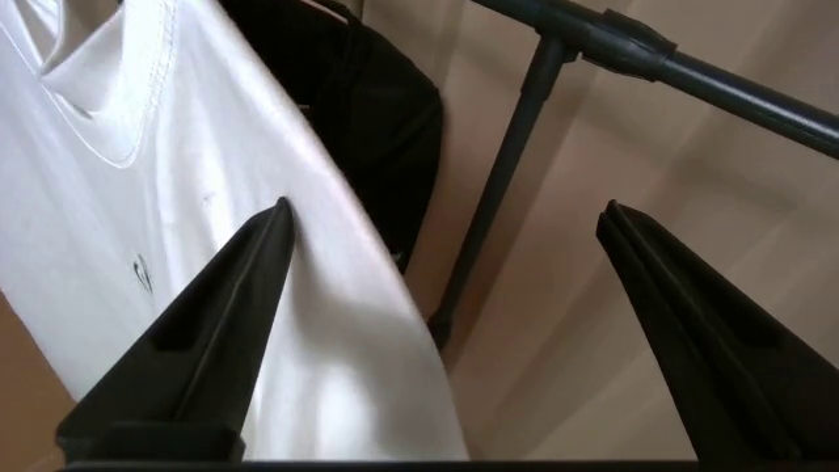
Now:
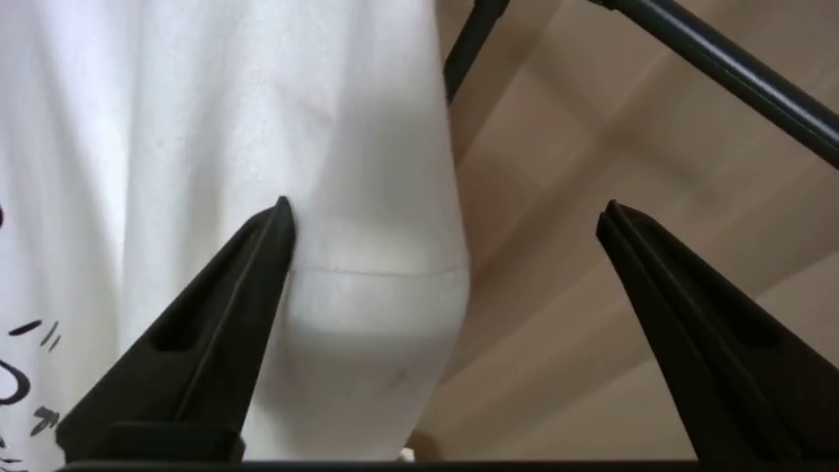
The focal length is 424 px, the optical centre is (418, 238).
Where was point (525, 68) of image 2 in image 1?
[577, 125]
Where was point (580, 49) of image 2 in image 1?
[629, 100]
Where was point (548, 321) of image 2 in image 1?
[645, 368]
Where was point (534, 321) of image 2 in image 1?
[630, 369]
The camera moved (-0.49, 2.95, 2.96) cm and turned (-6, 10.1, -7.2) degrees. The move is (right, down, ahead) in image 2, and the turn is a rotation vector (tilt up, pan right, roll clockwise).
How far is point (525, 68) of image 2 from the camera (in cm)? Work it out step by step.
In image 1: (577, 125)
Lens distortion: small
Corrected for the turn = (577, 125) rotated by (6, -10.1, 7.2) degrees = (515, 99)
Disparity in y = 99 − 68 = 31 px
Pixels from centre = 99 − 238 = -139 px
Depth = (focal length × move down − pixels from centre × move ahead) ÷ disparity = (424 × 2.95 − (-139) × 2.96) ÷ 31 = (1250.8 − (-411.44)) ÷ 31 = 1662.24 ÷ 31 = 53.6 cm
